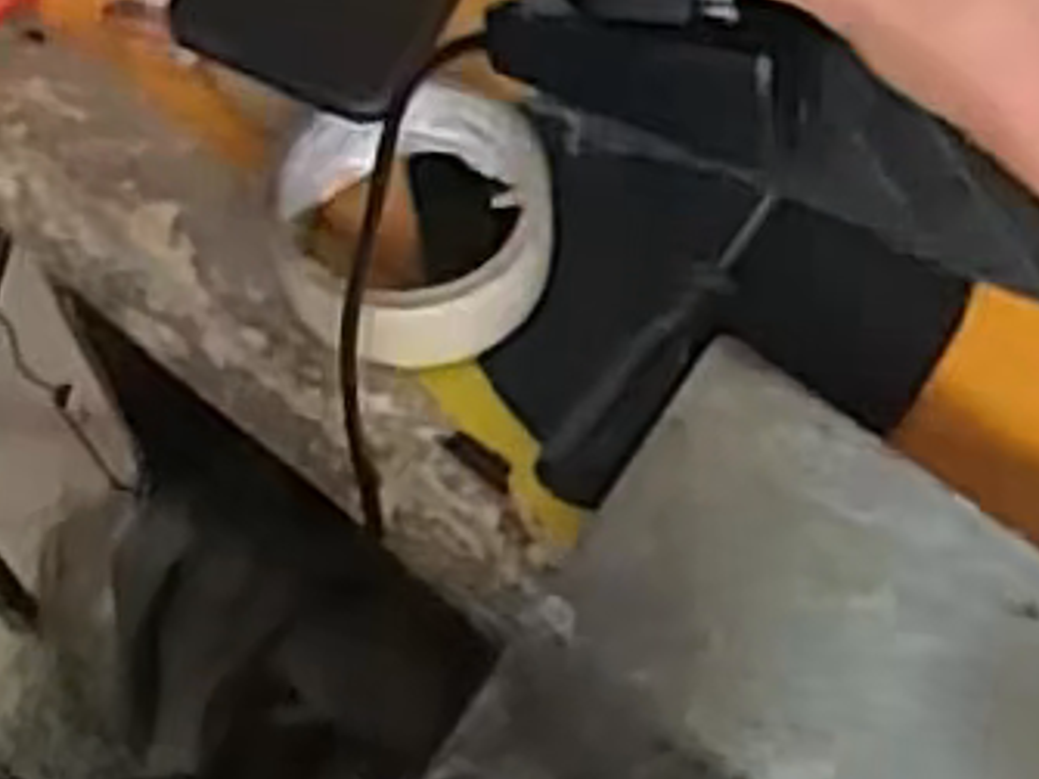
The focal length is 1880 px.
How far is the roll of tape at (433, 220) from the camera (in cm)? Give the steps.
Endpoints: (422, 85), (422, 378)
Actual size ≈ 9.2 cm
Apparent size = 378 - 85 = 293 px
Distance from the camera = focal length * actual size / apparent size = 1880 * 9.2 / 293 = 59.0 cm
